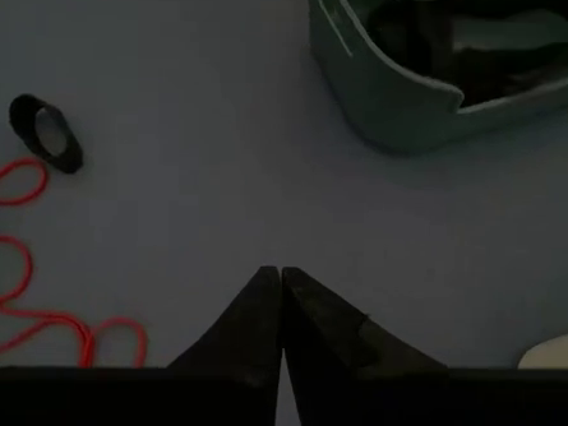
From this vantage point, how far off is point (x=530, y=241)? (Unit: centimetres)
23.7 cm.

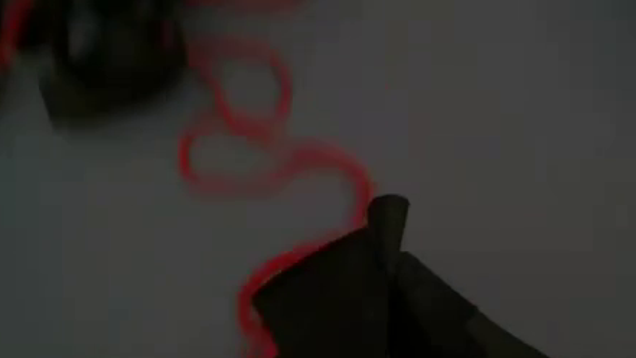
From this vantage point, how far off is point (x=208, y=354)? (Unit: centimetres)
17.9 cm.

